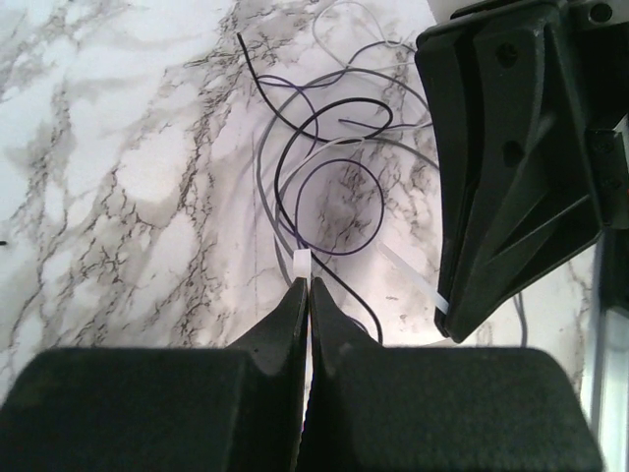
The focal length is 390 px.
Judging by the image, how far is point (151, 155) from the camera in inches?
10.70

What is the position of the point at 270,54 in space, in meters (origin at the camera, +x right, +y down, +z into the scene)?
(-0.037, -0.157, 0.330)

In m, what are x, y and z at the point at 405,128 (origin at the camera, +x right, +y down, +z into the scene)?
(0.078, -0.093, 0.328)

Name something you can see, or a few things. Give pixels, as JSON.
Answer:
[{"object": "zip tie", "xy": [302, 264]}]

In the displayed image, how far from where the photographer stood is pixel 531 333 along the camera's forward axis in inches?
11.00

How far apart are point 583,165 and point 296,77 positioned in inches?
9.52

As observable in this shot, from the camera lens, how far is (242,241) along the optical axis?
26.1cm

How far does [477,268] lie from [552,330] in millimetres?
180

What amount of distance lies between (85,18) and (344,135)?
228 mm

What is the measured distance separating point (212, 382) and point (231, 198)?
0.814 feet

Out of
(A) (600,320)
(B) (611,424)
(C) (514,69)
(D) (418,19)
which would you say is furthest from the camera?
(D) (418,19)

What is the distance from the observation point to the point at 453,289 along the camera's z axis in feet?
0.524

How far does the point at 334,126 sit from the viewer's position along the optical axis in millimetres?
314

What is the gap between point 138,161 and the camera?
268mm

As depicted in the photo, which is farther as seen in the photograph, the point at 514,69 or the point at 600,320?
the point at 600,320

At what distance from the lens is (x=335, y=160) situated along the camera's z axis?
0.301 m

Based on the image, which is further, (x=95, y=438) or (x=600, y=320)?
(x=600, y=320)

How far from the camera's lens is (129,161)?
26.6 cm
